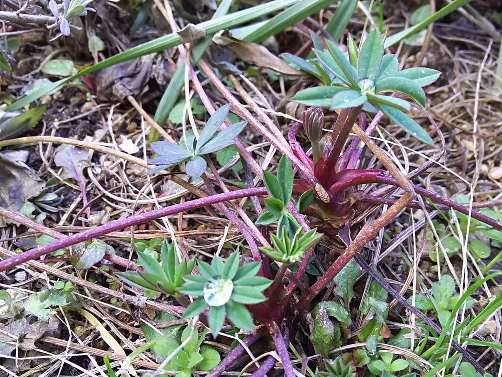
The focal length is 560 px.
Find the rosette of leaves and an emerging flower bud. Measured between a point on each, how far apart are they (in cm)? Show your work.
Rosette of leaves: at (365, 81), depth: about 17.2 cm
Emerging flower bud: at (313, 123), depth: about 18.9 cm
Difference across the image: about 1.8 cm
Depth difference = 18.9 - 17.2 = 1.7 cm
Distance = sqrt(difference across the image^2 + depth difference^2) = sqrt(1.8^2 + 1.7^2) = 2.5 cm
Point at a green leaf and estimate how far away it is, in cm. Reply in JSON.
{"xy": [318, 95], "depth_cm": 16.6}
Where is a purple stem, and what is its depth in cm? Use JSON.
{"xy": [352, 145], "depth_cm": 21.6}
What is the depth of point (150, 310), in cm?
20.5
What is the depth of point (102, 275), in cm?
21.6
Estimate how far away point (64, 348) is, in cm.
20.1
